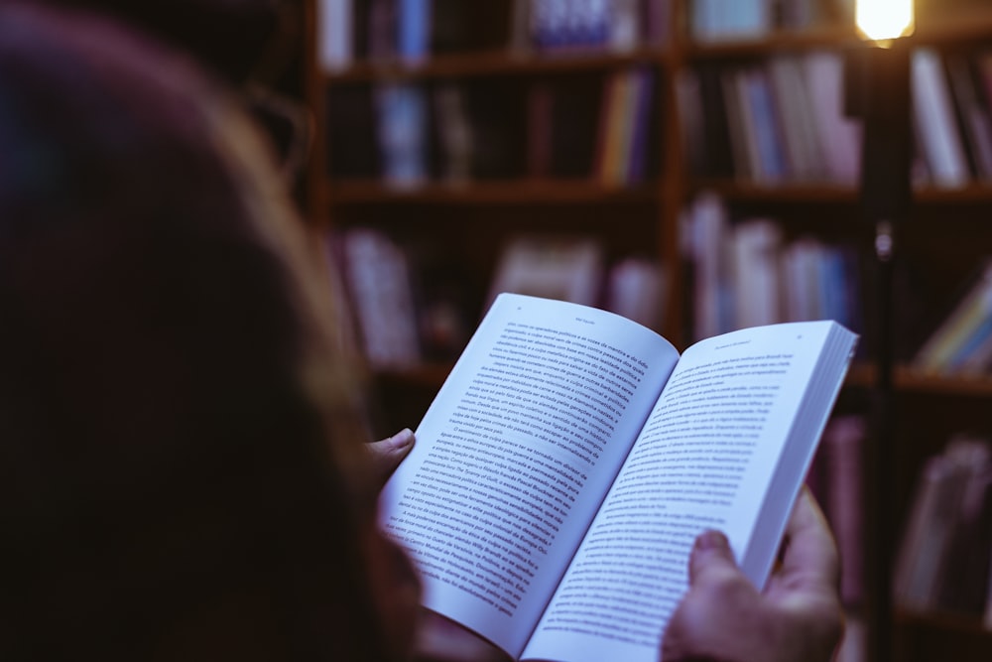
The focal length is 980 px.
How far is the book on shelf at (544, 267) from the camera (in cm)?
259.8
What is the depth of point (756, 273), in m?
2.21
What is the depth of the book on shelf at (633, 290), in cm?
242.0
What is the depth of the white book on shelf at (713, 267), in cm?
225.0
